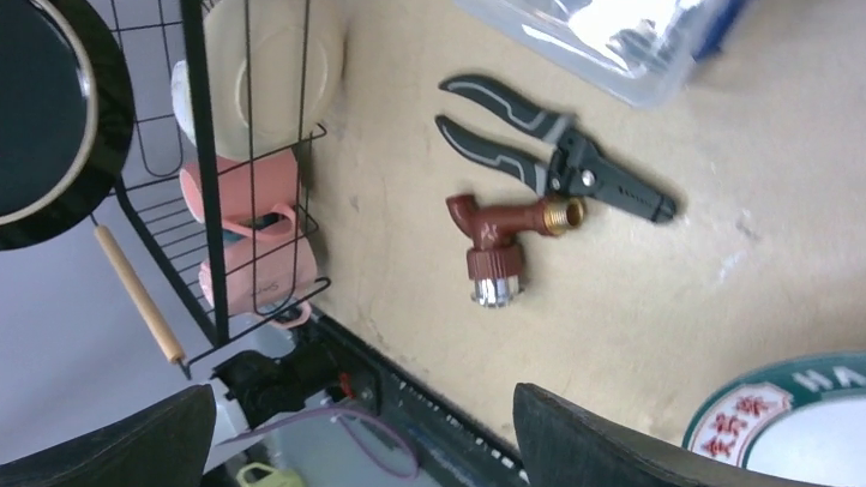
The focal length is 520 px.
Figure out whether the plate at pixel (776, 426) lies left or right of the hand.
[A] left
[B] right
[B]
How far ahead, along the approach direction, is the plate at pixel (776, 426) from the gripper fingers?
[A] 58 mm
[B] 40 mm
[B]
